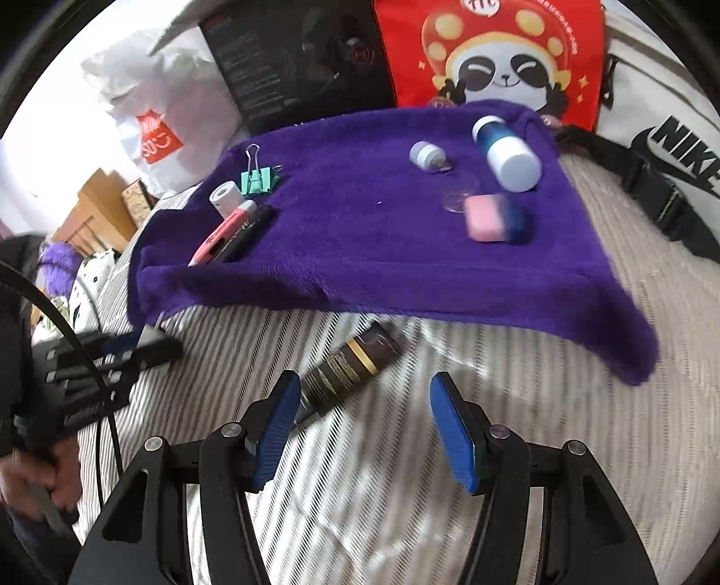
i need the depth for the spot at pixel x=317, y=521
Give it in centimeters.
Roughly 10.2 centimeters.
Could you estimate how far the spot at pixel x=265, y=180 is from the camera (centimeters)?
Roughly 24.0 centimeters.
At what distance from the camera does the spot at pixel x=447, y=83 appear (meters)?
Roughly 0.197 meters.
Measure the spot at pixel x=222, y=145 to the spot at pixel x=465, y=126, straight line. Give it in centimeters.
Roughly 32.2 centimeters.
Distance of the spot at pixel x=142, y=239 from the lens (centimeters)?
Roughly 18.8 centimeters.
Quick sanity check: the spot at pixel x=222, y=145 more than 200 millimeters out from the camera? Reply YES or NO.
YES.
